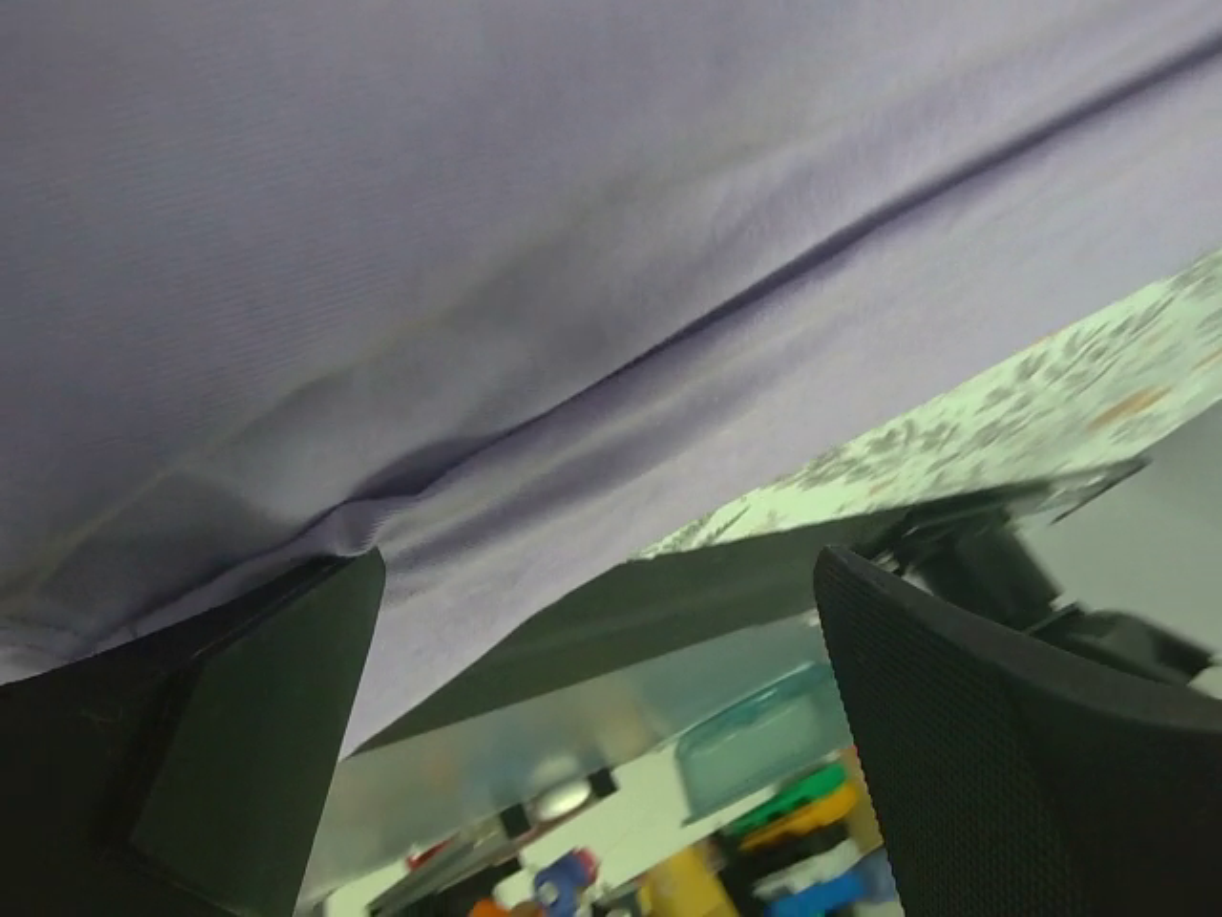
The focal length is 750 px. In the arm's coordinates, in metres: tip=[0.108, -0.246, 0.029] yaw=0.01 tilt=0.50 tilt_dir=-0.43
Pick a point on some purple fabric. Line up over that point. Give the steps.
Purple fabric: at (478, 287)
Where the gripper would land: (560, 500)
Offset right in the picture ≈ -0.006 m
Offset up in the picture ≈ 0.060 m
Picture right, in the arm's axes = (cos(yaw), sin(yaw)) = (cos(0.01), sin(0.01)) = (1.000, 0.010)
Picture up, in the arm's axes = (-sin(yaw), cos(yaw)) = (-0.010, 1.000)
Move = offset right × picture right + offset up × picture up = -0.006 × (1.000, 0.010) + 0.060 × (-0.010, 1.000) = (-0.007, 0.060) m
New position = tip + move = (0.108, -0.246) + (-0.007, 0.060) = (0.101, -0.186) m
Length of the move = √((-0.007)² + 0.060²) = 0.060 m
Lined up before moving (within 0.02 m)? 0.060 ≥ 0.02, so no
